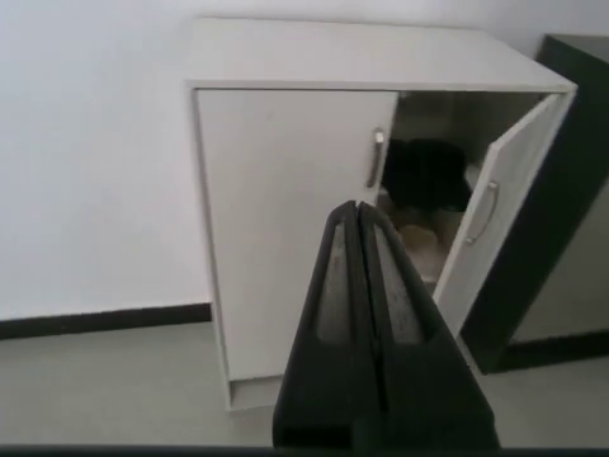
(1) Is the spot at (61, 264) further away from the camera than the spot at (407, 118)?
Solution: Yes.
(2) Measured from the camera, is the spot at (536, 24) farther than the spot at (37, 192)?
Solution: No.
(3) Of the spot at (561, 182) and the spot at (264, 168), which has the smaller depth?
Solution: The spot at (264, 168).
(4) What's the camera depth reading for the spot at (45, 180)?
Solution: 62.6 cm.
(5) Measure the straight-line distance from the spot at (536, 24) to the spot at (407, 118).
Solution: 19.0 cm.
